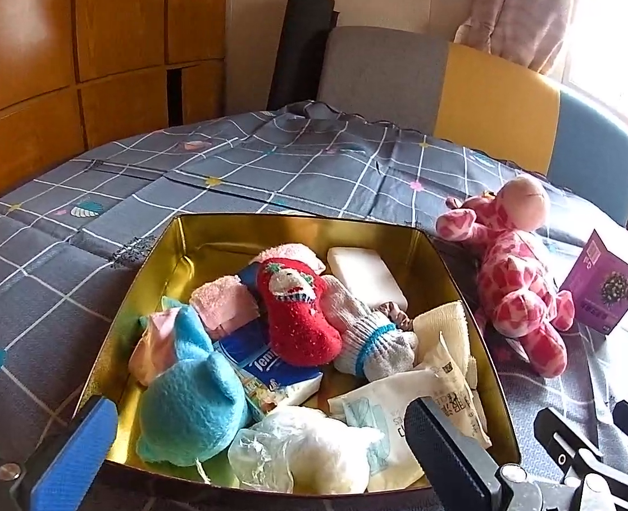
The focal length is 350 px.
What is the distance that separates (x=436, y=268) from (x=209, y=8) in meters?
1.344

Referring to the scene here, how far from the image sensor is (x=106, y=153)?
648mm

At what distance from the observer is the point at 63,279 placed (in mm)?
312

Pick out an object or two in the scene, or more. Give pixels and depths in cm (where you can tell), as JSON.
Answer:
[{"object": "purple carton", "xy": [609, 289]}, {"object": "blue plush", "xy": [190, 399], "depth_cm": 16.0}, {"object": "white wipes pack", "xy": [398, 408]}, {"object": "red sock", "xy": [297, 315], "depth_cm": 23.5}, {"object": "pink spotted plush toy", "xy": [516, 281], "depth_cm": 28.8}, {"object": "gold tin box", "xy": [173, 264], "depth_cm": 35.1}]

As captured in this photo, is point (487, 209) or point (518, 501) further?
point (487, 209)

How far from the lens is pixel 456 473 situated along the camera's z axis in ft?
0.236

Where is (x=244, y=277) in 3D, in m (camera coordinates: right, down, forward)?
(-0.060, 0.019, 0.290)

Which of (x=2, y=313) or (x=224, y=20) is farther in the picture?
(x=224, y=20)

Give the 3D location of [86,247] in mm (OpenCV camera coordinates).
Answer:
(-283, -18, 366)

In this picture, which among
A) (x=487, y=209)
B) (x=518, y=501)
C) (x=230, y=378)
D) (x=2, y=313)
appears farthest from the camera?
(x=487, y=209)

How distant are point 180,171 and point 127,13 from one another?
68.5cm

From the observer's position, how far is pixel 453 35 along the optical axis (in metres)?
0.984

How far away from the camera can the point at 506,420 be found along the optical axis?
187 millimetres

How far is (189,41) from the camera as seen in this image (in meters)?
1.041

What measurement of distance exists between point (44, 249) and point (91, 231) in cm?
7.1

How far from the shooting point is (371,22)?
1.050m

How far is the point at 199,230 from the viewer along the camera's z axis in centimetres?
37.1

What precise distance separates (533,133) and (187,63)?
118.6 cm
